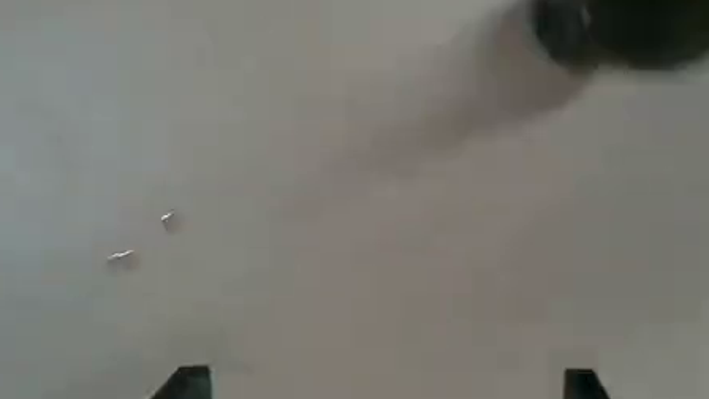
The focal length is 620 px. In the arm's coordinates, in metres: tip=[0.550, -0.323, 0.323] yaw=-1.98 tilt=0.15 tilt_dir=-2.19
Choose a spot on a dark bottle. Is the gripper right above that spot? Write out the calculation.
Dark bottle: pixel (662, 0)
Where the gripper would land: (359, 179)
Error right in the picture ≈ 0.156 m
Error up in the picture ≈ 0.116 m
Picture right, in the arm's axes = (cos(yaw), sin(yaw)) = (cos(-1.98), sin(-1.98)) = (-0.398, -0.917)
Picture up, in the arm's axes = (-sin(yaw), cos(yaw)) = (0.917, -0.398)
Move = error right × picture right + error up × picture up = 0.156 × (-0.398, -0.917) + 0.116 × (0.917, -0.398) = (0.044, -0.189) m
Goal = tip + move = (0.550, -0.323) + (0.044, -0.189) = (0.594, -0.512) m
Length of the move = √(0.044² + (-0.189)²) = 0.194 m
Lined up (within 0.02 m)? 0.194 ≥ 0.02, so no
